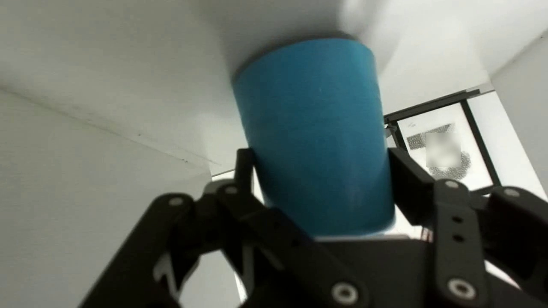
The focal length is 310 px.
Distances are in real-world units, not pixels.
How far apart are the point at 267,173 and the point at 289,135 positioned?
0.023 metres

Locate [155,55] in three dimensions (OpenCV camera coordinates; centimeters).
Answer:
(-5.4, -4.5, 14.0)

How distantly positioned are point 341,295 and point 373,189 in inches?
3.02

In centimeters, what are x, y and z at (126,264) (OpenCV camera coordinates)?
(-3.9, 2.8, 8.2)

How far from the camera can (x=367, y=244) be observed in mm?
91

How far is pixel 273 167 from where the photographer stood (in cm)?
14.4

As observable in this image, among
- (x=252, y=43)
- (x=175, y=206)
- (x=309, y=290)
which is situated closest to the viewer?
(x=309, y=290)

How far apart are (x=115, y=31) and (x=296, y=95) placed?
75 millimetres

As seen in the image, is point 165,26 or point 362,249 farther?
point 165,26

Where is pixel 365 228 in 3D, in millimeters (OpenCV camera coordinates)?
(38, 31, 134)

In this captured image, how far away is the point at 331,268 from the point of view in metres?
0.074

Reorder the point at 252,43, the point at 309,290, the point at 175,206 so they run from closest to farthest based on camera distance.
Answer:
the point at 309,290 → the point at 175,206 → the point at 252,43

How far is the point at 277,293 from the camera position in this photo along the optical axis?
0.076 metres

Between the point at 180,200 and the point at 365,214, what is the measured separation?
0.077m

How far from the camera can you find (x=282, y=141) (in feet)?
0.457

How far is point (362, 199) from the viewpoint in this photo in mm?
135

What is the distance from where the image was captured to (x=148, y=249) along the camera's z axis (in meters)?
0.088

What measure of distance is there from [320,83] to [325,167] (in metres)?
0.036

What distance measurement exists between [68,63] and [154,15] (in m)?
0.048

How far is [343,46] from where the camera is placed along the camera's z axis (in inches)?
5.46

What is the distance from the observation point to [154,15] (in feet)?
0.382

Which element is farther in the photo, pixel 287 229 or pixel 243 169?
pixel 243 169

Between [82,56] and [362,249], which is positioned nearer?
[362,249]
